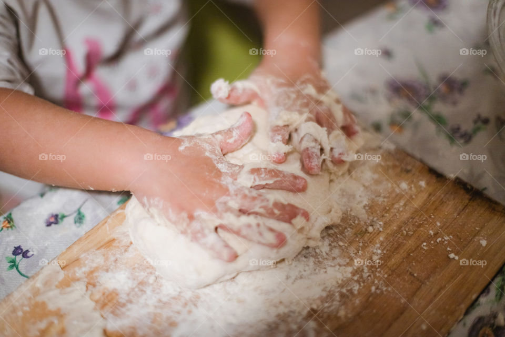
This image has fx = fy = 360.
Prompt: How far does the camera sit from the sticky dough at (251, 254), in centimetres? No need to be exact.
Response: 25

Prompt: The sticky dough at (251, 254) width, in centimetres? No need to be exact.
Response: 16

